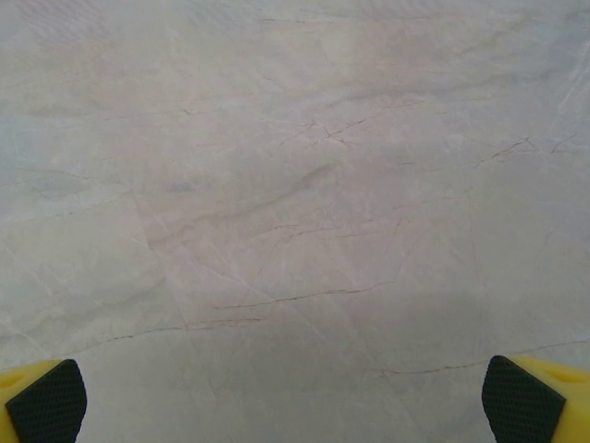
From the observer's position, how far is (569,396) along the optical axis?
0.07 meters

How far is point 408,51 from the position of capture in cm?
26.6

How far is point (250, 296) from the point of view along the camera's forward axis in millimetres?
170

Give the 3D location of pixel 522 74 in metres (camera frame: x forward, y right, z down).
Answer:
(0.245, 0.132, -0.086)

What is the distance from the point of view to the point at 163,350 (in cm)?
15.8

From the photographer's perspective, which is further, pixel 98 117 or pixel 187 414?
pixel 98 117

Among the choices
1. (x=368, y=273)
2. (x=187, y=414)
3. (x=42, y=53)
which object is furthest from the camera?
(x=42, y=53)

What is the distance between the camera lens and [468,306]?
162 mm

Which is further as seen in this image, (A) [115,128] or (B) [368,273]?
(A) [115,128]

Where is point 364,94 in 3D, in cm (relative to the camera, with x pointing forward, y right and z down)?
(24.3, 4.0, -7.4)

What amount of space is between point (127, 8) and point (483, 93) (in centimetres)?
27.4

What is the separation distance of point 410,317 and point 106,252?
0.446 feet

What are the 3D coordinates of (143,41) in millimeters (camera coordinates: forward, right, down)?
(293, -110, -130)

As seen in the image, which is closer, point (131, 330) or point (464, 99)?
point (131, 330)

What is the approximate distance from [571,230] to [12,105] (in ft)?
1.05

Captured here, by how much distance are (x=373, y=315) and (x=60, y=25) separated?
0.33 metres

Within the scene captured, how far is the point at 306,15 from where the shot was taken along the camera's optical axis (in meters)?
0.30

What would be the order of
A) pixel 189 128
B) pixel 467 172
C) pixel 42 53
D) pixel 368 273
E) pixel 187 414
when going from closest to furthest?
1. pixel 187 414
2. pixel 368 273
3. pixel 467 172
4. pixel 189 128
5. pixel 42 53

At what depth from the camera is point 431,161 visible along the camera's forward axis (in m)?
0.21

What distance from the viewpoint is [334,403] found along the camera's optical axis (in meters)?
0.14

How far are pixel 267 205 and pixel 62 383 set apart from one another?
0.417 ft

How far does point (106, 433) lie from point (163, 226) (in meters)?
0.09

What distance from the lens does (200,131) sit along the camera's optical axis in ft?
0.76
